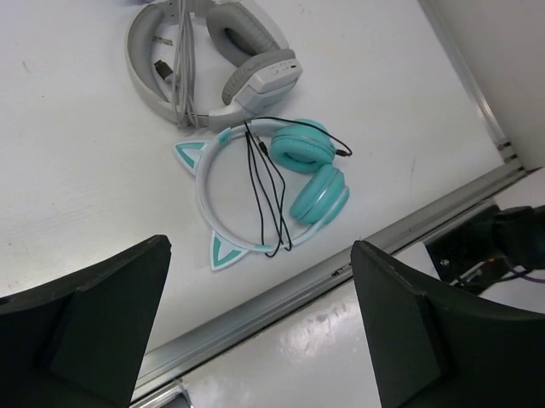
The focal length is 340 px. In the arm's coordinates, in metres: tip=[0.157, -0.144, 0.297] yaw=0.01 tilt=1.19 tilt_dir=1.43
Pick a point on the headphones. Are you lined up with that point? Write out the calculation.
Headphones: at (244, 34)
Going straight down, the gripper lands at: (186, 282)
Gap right in the image: about 0.039 m
Gap up in the image: about 0.308 m
Image right, in the arm's axes = (cos(yaw), sin(yaw)) = (cos(0.01), sin(0.01)) = (1.000, 0.010)
Image up, in the arm's axes = (-sin(yaw), cos(yaw)) = (-0.010, 1.000)
Move = gap right * image right + gap up * image up = 0.039 * (1.000, 0.010) + 0.308 * (-0.010, 1.000) = (0.036, 0.308) m
Goal = tip + move = (0.157, -0.144) + (0.036, 0.308) = (0.193, 0.164) m
Distance to move = sqrt(0.036^2 + 0.308^2) = 0.310 m
Lined up (within 0.02 m)? 0.310 >= 0.02, so no
